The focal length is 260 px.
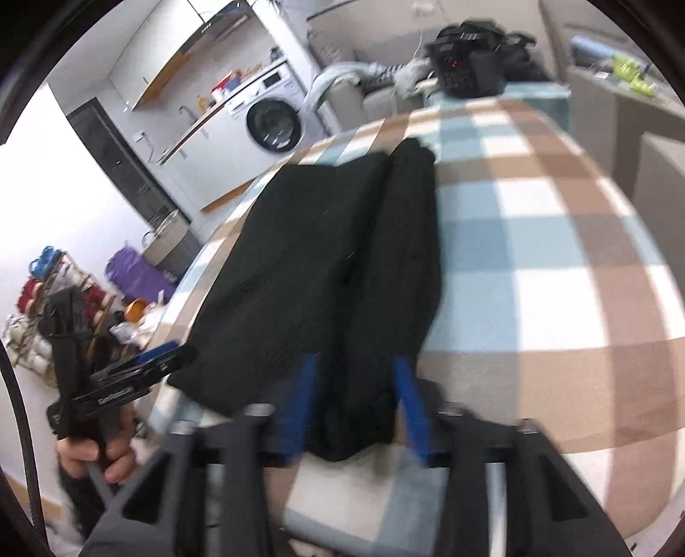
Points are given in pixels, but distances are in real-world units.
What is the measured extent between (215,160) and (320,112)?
1.393 m

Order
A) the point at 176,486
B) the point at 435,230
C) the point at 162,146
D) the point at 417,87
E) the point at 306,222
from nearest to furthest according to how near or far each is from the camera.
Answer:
the point at 176,486
the point at 435,230
the point at 306,222
the point at 417,87
the point at 162,146

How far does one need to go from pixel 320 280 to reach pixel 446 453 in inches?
6.58

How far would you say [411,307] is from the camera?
17.6 cm

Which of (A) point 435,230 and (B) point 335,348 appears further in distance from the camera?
(A) point 435,230

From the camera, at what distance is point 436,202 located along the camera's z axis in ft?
0.788

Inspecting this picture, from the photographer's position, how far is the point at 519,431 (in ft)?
0.223

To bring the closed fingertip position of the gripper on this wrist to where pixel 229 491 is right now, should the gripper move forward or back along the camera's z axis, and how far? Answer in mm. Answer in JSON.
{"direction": "back", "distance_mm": 84}

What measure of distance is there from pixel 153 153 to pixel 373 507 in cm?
395.6

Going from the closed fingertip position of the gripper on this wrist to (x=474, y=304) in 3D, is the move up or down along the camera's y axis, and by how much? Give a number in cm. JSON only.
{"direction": "up", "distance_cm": 3.0}

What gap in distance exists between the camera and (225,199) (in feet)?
8.858

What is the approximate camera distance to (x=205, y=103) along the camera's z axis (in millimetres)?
2129

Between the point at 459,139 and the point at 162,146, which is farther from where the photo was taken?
the point at 162,146

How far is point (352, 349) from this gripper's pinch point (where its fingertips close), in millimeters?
45

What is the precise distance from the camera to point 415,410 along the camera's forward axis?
0.084m

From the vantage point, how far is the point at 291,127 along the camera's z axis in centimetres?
177.4

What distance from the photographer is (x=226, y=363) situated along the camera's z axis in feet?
0.682

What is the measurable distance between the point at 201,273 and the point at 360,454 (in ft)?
1.361

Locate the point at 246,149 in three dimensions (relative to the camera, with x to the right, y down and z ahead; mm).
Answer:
(-1054, -1415, 2105)

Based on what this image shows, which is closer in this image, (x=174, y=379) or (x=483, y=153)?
(x=174, y=379)

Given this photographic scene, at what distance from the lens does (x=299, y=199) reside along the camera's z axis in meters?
0.314

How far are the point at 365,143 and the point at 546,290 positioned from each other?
0.447 m

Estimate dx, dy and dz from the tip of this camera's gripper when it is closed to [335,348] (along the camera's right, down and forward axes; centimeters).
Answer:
(-1.4, -0.1, 4.7)

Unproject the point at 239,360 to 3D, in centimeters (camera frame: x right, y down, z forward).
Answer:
(-9.9, 5.5, 20.5)

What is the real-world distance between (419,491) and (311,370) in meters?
0.099

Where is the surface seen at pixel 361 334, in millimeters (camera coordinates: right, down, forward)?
(5, 27, 178)

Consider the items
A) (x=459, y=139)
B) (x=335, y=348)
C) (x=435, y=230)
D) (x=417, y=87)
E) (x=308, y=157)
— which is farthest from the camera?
(x=417, y=87)
